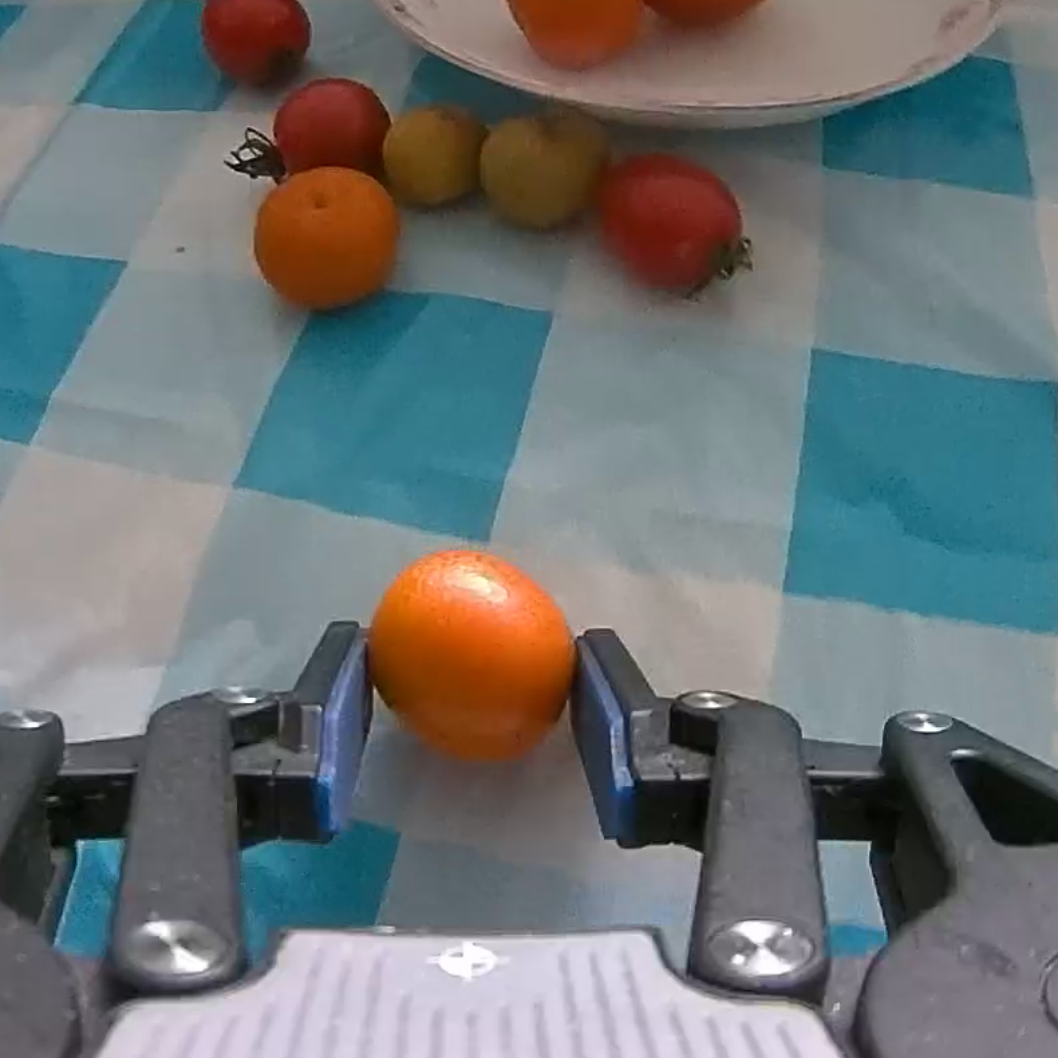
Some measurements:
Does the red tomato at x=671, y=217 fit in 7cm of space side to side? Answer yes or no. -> yes
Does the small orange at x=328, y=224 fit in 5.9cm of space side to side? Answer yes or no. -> yes
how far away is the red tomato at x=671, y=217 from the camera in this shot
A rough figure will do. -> about 20cm
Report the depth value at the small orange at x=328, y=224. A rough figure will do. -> about 21cm
